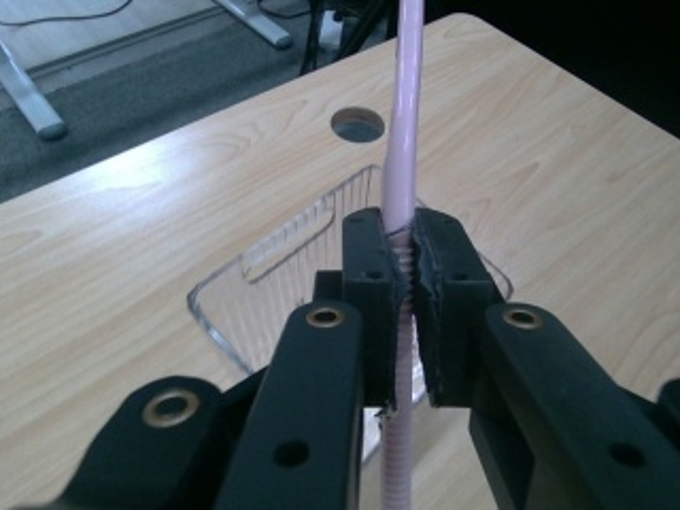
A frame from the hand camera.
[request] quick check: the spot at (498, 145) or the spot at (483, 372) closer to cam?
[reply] spot at (483, 372)
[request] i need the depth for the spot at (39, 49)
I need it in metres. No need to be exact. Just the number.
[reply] 1.45
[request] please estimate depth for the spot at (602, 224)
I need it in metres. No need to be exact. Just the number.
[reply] 0.37
